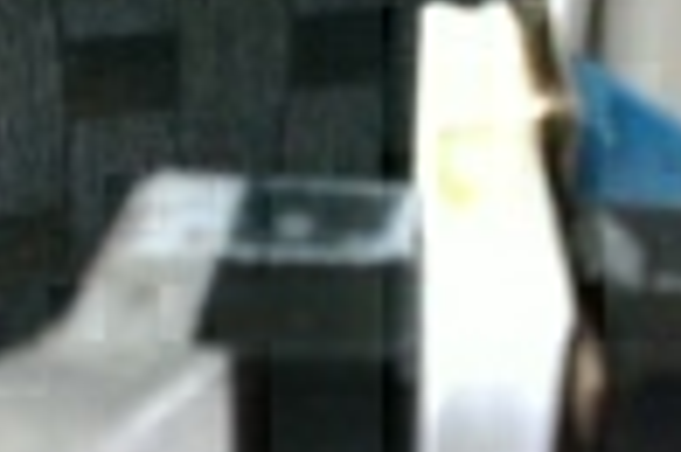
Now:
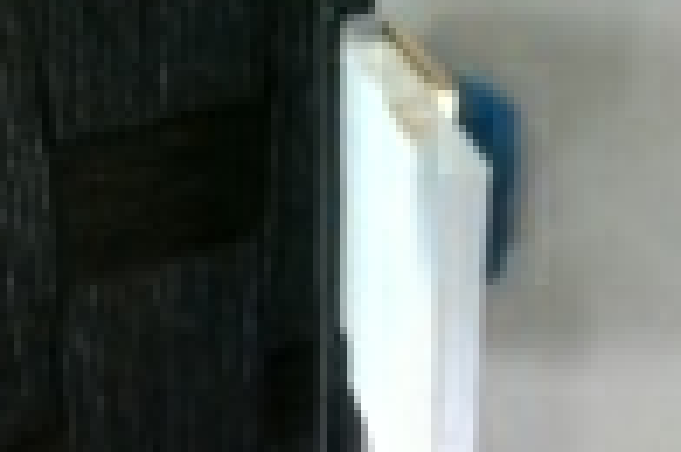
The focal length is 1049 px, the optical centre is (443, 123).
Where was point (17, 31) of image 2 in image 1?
out of view
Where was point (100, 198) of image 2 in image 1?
out of view
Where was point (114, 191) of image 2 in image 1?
out of view
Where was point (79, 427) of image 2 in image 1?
out of view
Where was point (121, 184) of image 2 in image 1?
out of view
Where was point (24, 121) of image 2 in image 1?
out of view
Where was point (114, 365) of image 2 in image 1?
out of view
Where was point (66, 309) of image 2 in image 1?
out of view
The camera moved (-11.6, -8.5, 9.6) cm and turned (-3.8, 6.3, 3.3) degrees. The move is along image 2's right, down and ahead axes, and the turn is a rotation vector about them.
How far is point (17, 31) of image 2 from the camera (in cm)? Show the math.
Match in image 1: out of view, so can't triangulate
Depth by eye: about 15.1 cm
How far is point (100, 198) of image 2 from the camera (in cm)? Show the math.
Match in image 1: out of view, so can't triangulate
Depth by eye: about 17.1 cm
